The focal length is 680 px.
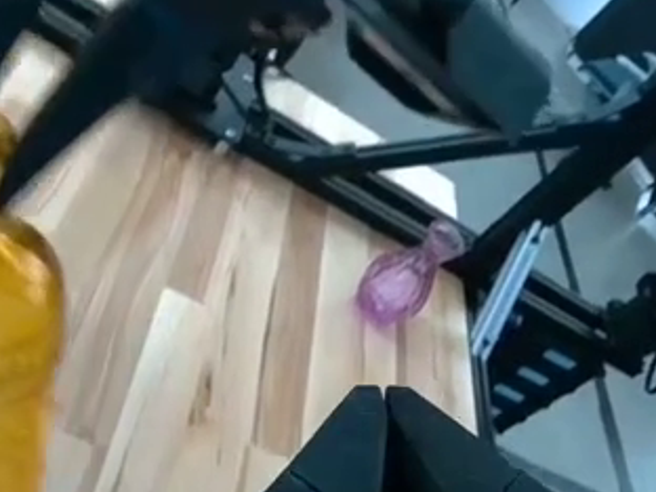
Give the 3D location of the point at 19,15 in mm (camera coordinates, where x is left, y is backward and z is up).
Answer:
(58, -131, 43)

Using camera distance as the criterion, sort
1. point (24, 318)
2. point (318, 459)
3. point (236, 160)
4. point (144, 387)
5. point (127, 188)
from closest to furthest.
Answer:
point (318, 459) → point (24, 318) → point (144, 387) → point (127, 188) → point (236, 160)

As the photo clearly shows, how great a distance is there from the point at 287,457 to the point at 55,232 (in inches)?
9.20

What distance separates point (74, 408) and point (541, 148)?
47.7 cm

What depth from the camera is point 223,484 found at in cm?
44.0

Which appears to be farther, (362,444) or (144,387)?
(144,387)

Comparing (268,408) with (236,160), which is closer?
(268,408)

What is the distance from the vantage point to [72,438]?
402mm

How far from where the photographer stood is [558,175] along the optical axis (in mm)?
686

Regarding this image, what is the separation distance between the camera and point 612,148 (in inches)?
25.82

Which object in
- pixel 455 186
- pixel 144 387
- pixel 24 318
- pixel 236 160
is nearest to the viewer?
pixel 24 318

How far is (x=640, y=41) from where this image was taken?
4.04 meters

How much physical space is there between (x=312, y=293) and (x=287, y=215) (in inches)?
3.65

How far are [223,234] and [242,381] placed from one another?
0.480 ft

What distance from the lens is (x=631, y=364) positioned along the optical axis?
0.86 meters

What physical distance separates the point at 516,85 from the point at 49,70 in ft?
1.76

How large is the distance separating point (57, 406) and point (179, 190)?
9.55 inches

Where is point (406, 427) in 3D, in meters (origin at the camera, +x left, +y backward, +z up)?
(-0.010, -0.086, -0.023)

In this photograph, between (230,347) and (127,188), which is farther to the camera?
(127,188)

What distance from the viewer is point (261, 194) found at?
0.66 metres

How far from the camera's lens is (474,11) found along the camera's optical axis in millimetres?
149

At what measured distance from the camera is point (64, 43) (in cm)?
62.6

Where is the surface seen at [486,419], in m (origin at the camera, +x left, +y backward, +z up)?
(-0.153, -0.645, -0.167)
